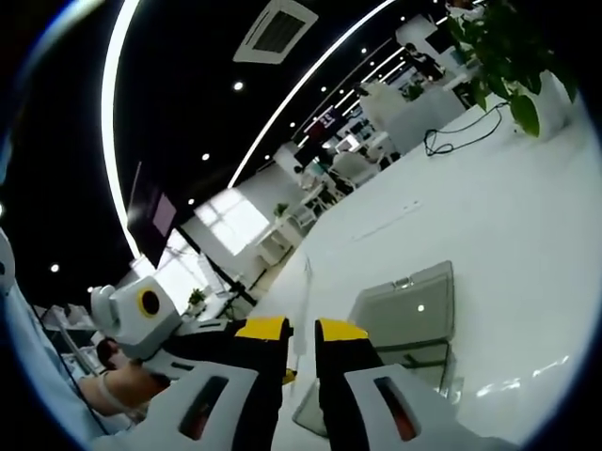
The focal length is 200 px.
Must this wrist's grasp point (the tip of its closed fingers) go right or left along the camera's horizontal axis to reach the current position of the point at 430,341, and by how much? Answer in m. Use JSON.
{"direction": "right", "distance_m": 0.118}

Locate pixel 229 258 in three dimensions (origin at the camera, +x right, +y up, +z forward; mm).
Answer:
(-1841, -703, 4806)

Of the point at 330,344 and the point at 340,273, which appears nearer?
the point at 330,344

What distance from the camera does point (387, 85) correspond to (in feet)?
5.48

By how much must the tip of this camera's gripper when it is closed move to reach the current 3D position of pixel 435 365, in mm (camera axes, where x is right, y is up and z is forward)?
(139, -82, 15)

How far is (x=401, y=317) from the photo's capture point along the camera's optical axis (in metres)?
0.22

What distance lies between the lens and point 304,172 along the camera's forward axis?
428.8 cm

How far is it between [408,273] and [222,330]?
0.29 m

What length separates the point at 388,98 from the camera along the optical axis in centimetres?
166.3

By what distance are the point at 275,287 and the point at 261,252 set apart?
4192 mm

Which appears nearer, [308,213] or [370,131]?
[308,213]

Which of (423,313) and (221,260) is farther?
(221,260)

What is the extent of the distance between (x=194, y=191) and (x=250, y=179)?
1748mm

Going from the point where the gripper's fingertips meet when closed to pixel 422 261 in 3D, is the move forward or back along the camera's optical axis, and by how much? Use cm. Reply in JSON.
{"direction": "forward", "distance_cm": 16.9}

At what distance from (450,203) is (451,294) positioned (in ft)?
0.83

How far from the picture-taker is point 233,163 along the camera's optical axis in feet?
16.39

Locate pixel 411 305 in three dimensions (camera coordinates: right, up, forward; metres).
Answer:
(0.142, -0.097, 0.217)

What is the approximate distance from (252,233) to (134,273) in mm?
3422

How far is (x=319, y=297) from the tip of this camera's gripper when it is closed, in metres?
0.38

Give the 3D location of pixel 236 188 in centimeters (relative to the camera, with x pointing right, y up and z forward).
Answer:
(-195.7, 129.2, 569.9)

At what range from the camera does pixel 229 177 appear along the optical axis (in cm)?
527.3

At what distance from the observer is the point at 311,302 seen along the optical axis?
1.627 ft

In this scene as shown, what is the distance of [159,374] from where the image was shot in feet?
0.31

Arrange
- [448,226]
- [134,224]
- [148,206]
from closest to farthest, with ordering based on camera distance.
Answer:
[448,226] → [148,206] → [134,224]

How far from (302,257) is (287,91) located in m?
4.36

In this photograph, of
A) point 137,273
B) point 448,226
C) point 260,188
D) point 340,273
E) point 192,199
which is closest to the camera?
point 448,226

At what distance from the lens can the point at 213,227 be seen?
194.70 inches
